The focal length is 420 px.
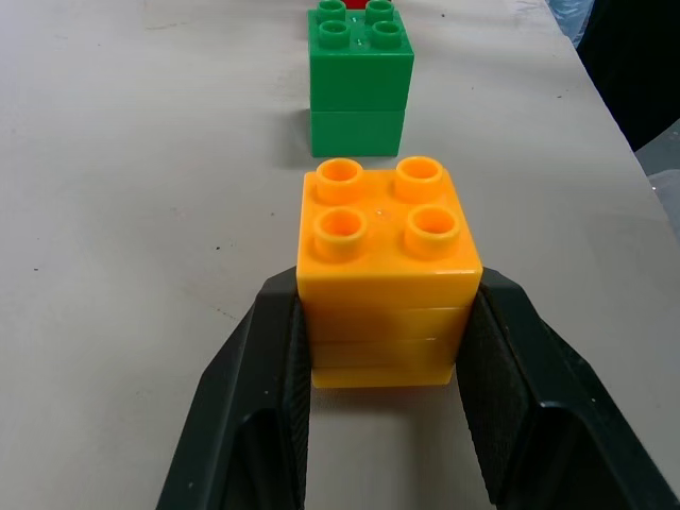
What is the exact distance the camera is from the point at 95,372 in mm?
95

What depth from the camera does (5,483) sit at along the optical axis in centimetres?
8.0

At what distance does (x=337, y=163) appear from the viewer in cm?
9.1

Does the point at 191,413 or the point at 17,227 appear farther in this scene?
the point at 17,227

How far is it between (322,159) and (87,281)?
0.081m

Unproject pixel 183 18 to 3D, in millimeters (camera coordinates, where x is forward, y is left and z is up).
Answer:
(207, 80, 119)

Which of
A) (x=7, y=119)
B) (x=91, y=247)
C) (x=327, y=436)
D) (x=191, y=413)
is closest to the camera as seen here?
(x=191, y=413)

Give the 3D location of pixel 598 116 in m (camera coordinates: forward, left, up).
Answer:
(0.170, -0.105, 0.057)

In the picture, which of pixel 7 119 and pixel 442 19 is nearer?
pixel 7 119

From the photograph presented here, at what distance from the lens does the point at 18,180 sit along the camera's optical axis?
0.438 ft

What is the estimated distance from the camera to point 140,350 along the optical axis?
0.322 feet

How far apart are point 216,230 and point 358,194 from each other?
0.053m

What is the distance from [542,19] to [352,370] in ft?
0.757

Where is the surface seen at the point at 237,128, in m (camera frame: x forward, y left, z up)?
(0.154, 0.039, 0.047)

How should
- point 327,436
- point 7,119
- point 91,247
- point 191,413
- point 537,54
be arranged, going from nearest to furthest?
1. point 191,413
2. point 327,436
3. point 91,247
4. point 7,119
5. point 537,54

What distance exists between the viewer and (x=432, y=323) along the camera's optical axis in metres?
0.081

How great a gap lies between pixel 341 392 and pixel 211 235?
6.1cm

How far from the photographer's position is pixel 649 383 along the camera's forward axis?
9.5 centimetres

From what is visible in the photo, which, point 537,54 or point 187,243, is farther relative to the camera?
point 537,54

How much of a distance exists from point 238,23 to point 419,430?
204mm

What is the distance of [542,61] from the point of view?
19.7 centimetres

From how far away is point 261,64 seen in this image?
0.183 metres

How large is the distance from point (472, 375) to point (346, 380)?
0.025 m
